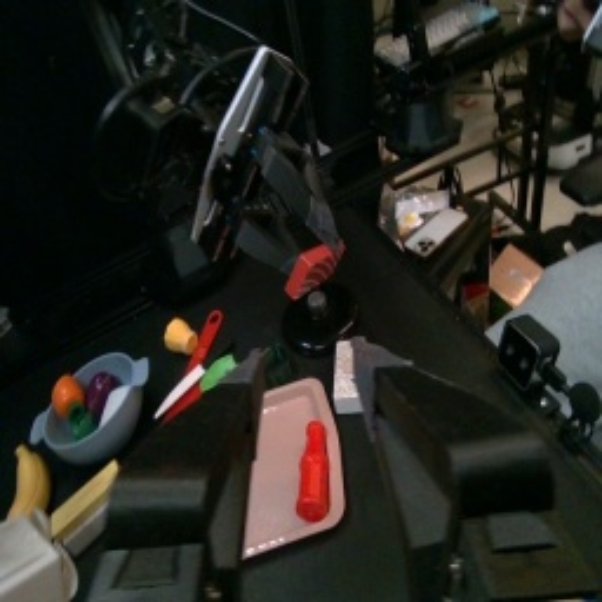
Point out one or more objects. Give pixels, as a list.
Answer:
- pink tray (273, 483)

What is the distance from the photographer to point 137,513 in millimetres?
69

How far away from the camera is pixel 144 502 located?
69 millimetres

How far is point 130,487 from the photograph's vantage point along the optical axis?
0.231 ft

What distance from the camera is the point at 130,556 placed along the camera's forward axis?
68 mm

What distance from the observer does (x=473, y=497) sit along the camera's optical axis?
0.071 meters

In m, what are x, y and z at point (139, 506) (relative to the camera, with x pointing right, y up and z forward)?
(-0.031, -0.029, 0.069)

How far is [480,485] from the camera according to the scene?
7.1cm

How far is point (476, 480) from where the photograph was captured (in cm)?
7.1

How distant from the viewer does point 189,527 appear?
0.069m

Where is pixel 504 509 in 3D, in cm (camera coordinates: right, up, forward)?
(4.0, -3.0, 7.1)
